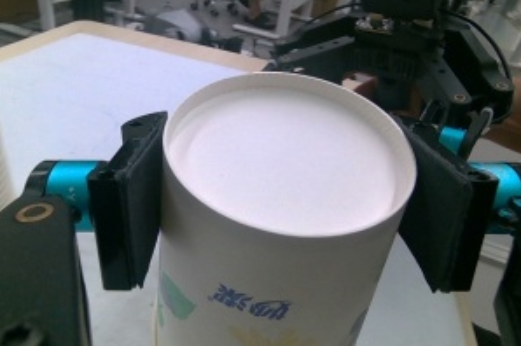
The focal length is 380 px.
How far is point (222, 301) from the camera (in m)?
0.079
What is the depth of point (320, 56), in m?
0.223
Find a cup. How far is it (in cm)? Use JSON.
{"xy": [289, 180], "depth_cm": 8.1}
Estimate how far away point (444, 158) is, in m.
0.079
